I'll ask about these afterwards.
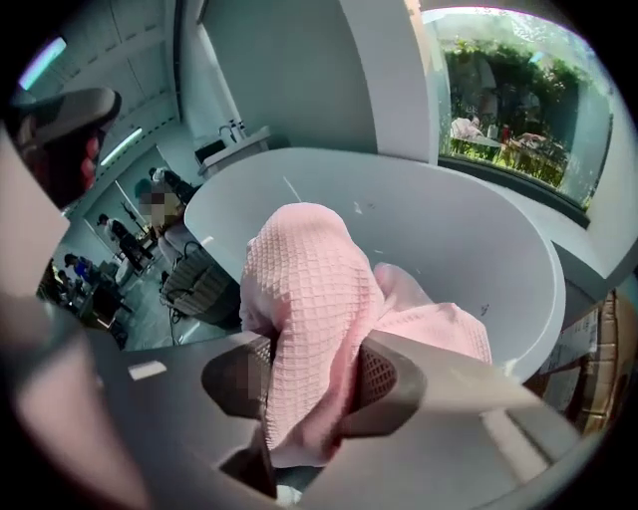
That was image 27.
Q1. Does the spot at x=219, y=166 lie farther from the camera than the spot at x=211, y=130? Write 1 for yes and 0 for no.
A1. 0

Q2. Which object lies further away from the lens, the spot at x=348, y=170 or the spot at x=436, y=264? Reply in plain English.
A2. Looks like the spot at x=348, y=170.

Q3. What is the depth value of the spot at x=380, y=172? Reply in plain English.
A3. I'd estimate 52.5 centimeters.

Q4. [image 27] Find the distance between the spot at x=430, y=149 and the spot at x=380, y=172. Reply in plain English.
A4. That's roughly 20.1 centimeters.

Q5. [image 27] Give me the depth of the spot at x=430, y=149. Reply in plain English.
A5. Roughly 37.6 centimeters.

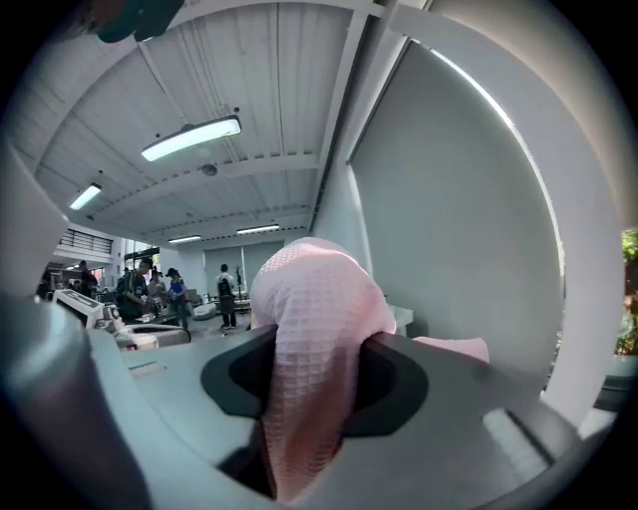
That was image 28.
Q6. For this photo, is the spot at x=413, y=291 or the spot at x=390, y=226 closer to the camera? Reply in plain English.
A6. Going with the spot at x=413, y=291.

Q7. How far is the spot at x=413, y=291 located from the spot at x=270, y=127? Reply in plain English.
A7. roughly 223.8 centimeters

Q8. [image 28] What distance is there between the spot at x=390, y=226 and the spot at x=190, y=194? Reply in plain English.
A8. Just about 337.0 centimeters.

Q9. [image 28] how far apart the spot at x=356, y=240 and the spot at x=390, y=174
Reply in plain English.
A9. That's roughly 79.5 centimeters.

